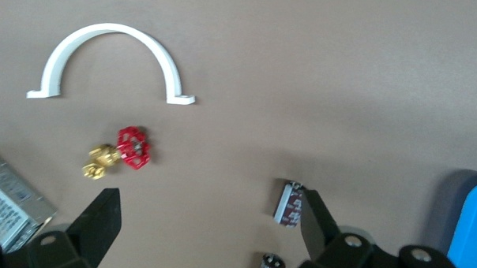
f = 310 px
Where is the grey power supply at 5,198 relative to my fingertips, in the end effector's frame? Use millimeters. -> left 261 mm; down 85 mm; forward 195 mm
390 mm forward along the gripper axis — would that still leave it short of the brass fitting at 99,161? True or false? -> false
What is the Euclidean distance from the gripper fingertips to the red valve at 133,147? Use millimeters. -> 214 mm
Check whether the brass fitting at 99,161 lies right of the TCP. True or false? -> false
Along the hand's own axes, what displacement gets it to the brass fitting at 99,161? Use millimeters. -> left 145 mm; down 39 mm; forward 195 mm
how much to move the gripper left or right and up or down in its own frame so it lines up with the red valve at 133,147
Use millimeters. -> left 101 mm; down 20 mm
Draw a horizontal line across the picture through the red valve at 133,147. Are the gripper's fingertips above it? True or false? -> false
